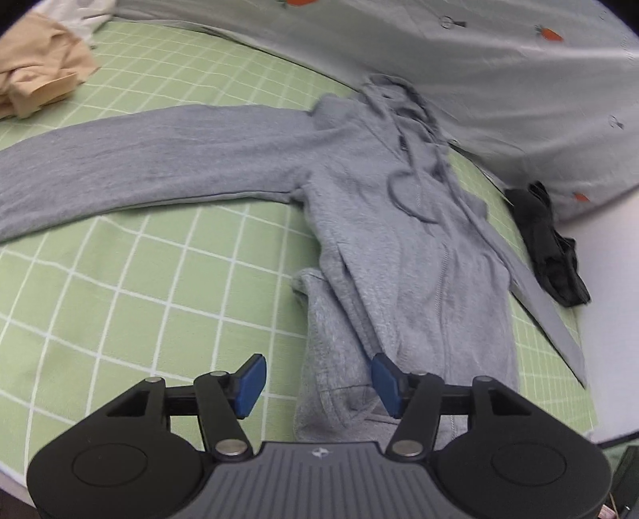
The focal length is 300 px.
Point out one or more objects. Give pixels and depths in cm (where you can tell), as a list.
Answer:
- pale carrot-printed quilt [479, 72]: 41.5 cm
- rumpled beige cloth [40, 76]

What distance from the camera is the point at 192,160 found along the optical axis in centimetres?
24.0

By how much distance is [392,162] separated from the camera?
371mm

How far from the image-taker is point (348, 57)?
0.44 meters

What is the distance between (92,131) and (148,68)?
158 millimetres

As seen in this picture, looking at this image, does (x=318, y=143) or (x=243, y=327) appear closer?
(x=243, y=327)

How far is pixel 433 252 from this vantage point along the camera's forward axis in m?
0.31

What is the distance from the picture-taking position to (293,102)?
363mm

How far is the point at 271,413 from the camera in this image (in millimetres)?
188

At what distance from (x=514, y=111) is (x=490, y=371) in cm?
56.8

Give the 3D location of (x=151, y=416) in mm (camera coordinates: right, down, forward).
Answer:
(-46, 35, 67)

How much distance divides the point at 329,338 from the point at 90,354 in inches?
6.02

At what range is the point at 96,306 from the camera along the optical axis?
156 mm

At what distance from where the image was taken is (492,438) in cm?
5.7

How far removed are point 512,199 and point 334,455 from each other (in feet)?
2.46

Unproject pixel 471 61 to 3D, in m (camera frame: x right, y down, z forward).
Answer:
(0.299, -0.452, 0.397)

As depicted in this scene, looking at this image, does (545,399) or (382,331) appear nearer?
(382,331)

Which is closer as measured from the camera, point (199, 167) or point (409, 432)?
point (409, 432)
